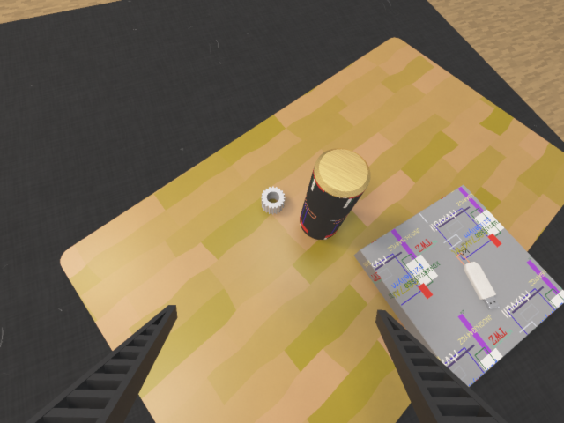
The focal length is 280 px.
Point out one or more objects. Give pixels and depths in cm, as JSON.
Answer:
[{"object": "plug", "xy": [481, 285], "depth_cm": 32.1}, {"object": "can", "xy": [333, 191], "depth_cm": 24.9}, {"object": "gear", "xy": [275, 196], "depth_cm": 38.2}, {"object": "box", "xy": [445, 292], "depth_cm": 32.3}]

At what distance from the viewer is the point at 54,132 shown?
41.8cm

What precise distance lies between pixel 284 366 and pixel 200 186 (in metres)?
0.250

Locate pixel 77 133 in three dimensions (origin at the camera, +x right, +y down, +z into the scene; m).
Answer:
(-0.305, -0.117, 0.420)

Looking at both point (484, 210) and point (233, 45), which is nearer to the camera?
point (484, 210)

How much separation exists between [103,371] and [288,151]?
1.186 feet

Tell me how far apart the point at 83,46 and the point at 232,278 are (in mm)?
492

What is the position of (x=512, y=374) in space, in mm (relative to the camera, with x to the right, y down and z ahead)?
(263, 186, 320)

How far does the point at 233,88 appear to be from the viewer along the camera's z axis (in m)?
0.470

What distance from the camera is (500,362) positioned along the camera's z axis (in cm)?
32.4

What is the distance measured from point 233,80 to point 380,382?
0.482 metres

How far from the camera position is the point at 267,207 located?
1.203 feet

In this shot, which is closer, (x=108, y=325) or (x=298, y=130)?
(x=108, y=325)

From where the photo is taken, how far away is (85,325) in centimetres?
31.9

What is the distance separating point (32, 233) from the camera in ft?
1.173

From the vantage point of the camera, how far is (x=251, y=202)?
0.387 m

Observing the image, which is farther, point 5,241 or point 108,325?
point 5,241

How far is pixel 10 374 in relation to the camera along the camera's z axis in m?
0.297
